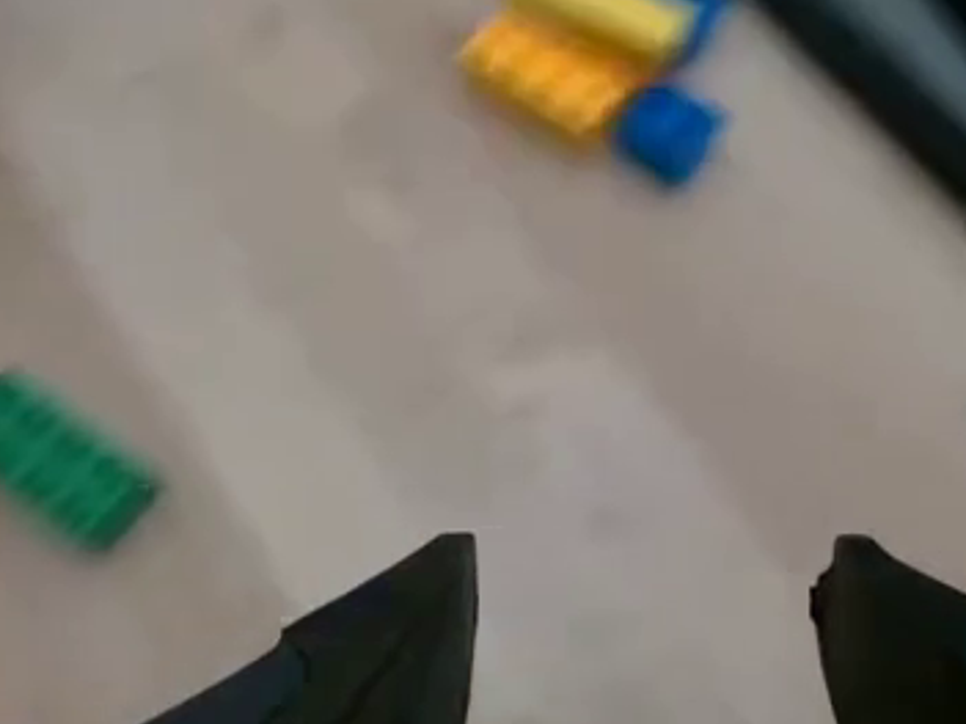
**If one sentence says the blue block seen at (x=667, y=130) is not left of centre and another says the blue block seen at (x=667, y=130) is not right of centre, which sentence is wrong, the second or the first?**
the second

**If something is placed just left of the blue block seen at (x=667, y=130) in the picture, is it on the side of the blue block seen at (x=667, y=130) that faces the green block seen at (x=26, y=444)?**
yes

